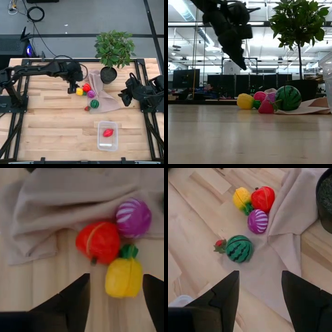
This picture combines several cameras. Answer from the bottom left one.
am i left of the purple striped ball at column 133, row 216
yes

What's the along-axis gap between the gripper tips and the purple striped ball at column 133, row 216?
4.0 inches

